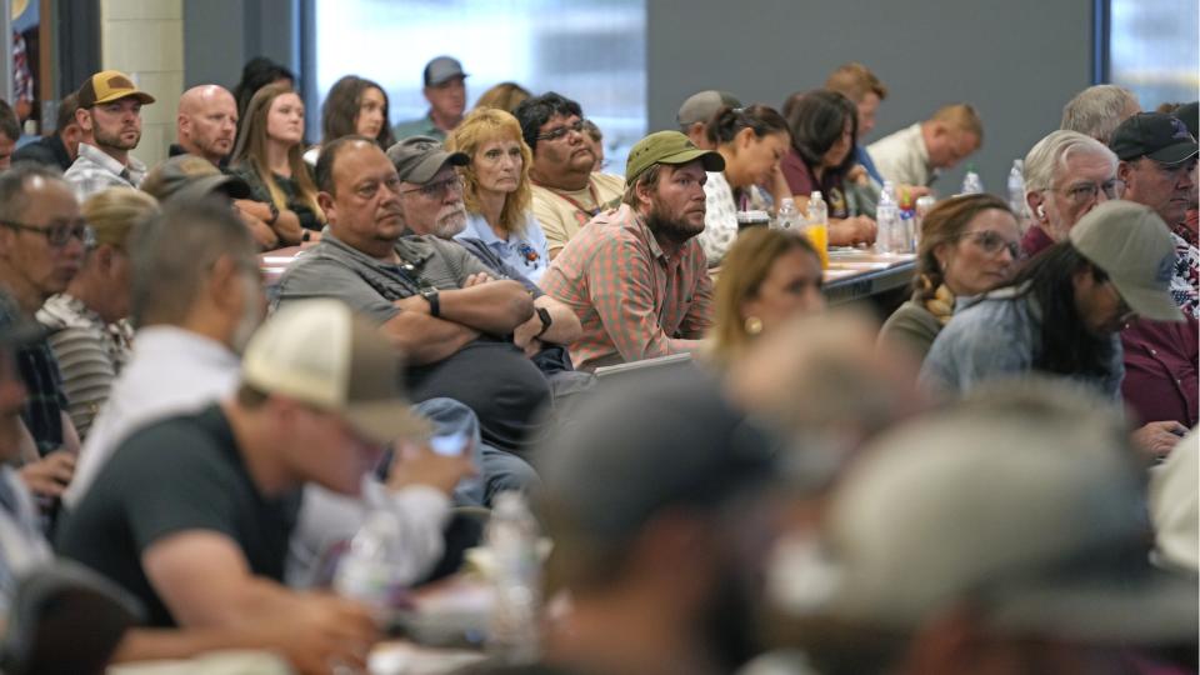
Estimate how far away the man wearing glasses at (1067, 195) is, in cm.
1005.5
